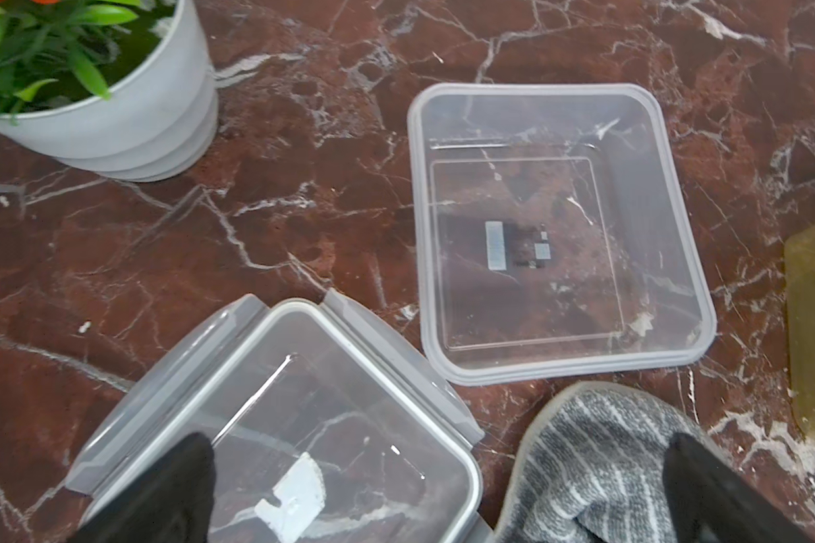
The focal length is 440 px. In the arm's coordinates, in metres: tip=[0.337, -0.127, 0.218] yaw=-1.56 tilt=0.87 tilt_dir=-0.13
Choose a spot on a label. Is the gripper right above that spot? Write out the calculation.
Label: at (495, 248)
Where the gripper would land: (392, 422)
Offset right in the image: about 0.072 m
Offset up in the image: about 0.110 m
Image right, in the arm's axes = (cos(yaw), sin(yaw)) = (cos(-1.56), sin(-1.56)) = (0.011, -1.000)
Image up, in the arm's axes = (-sin(yaw), cos(yaw)) = (1.000, 0.011)
Move = offset right * image right + offset up * image up = 0.072 * (0.011, -1.000) + 0.110 * (1.000, 0.011) = (0.111, -0.071) m
Goal = tip + move = (0.337, -0.127) + (0.111, -0.071) = (0.448, -0.198) m
Length of the move = sqrt(0.111^2 + (-0.071)^2) = 0.132 m
Lined up (within 0.02 m)? 0.132 >= 0.02, so no
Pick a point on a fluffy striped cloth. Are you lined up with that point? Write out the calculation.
Fluffy striped cloth: at (584, 542)
Where the gripper would land: (392, 422)
Offset right in the image: about 0.102 m
Offset up in the image: about -0.055 m
Image right, in the arm's axes = (cos(yaw), sin(yaw)) = (cos(-1.56), sin(-1.56)) = (0.011, -1.000)
Image up, in the arm's axes = (-sin(yaw), cos(yaw)) = (1.000, 0.011)
Move = offset right * image right + offset up * image up = 0.102 * (0.011, -1.000) + (-0.055) * (1.000, 0.011) = (-0.054, -0.103) m
Goal = tip + move = (0.337, -0.127) + (-0.054, -0.103) = (0.283, -0.230) m
Length of the move = sqrt((-0.054)^2 + (-0.103)^2) = 0.116 m
Lined up (within 0.02 m)? 0.116 >= 0.02, so no
